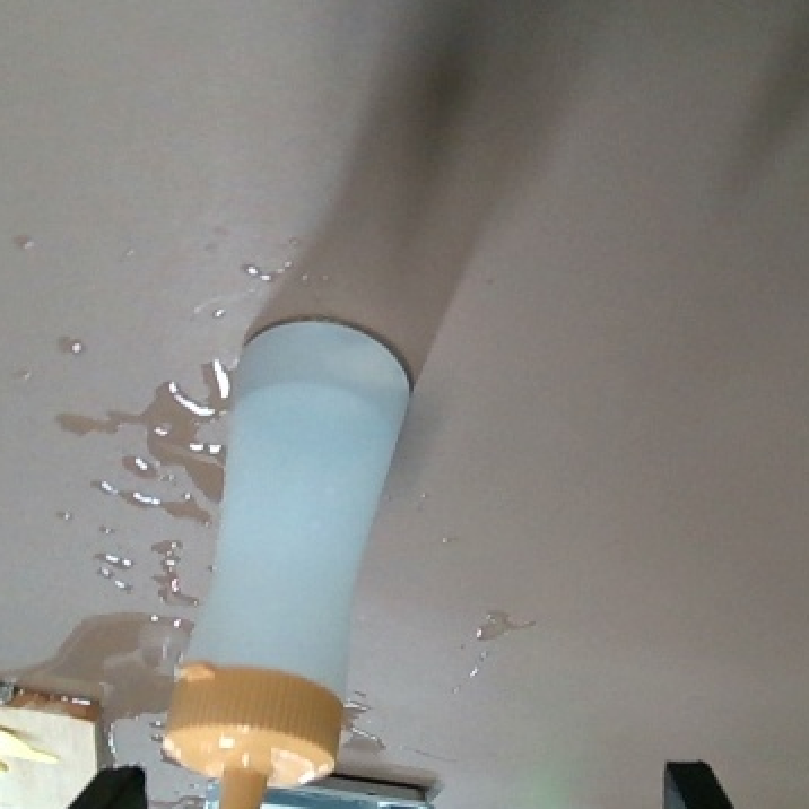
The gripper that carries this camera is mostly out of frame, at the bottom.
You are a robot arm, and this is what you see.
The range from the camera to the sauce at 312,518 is 29.8 centimeters.
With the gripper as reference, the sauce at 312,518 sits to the left.
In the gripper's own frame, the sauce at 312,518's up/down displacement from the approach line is 2.3 centimeters up.
